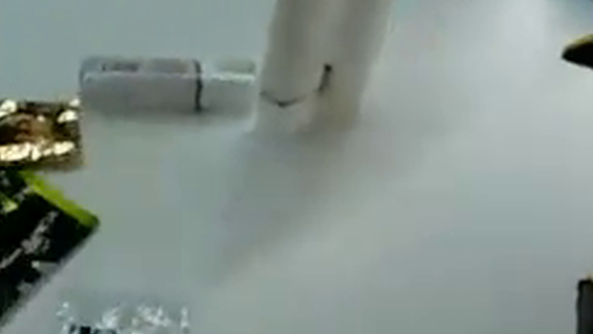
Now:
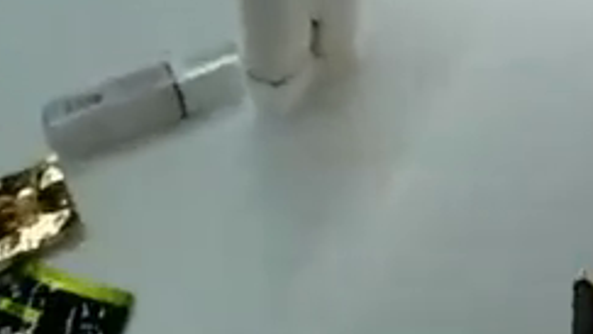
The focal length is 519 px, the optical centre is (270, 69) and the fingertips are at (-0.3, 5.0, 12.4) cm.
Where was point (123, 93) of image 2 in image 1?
[154, 72]
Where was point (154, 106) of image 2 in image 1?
[176, 91]
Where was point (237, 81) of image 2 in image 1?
[250, 96]
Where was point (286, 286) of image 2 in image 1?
[234, 261]
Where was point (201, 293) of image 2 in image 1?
[157, 238]
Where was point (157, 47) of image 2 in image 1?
[193, 53]
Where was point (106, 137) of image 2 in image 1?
[128, 102]
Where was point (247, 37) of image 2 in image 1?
[267, 63]
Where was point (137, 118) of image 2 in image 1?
[159, 95]
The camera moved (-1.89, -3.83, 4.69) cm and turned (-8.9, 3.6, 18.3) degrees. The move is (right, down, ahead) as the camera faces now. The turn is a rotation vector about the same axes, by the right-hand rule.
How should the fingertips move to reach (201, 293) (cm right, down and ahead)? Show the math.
In image 1: (157, 238)
Lens distortion: noticeable, but triangulation still works here
Corrected for the turn = (157, 238) rotated by (8.9, -3.6, -18.3) degrees = (173, 186)
Shift in y = 186 - 293 = -107 px
Pixels from centre = 186 - 69 = 117 px
Depth = (focal length * move down - pixels from centre * move ahead) / shift = (519 * (-3.83) - 117 * 4.69) / (-107) = (-1987.77 - 548.73) / (-107) = -2536.5 / (-107) = 23.7 cm
Right of the camera ≈ -3.4 cm
Down from the camera ≈ 11.1 cm
From the fingertips = (right, down, depth) - fingertips = (-3.4, 11.1, 23.7) - (-0.3, 5.0, 12.4) = (-3.1, 6.1, 11.3) cm
Between the fingers? no
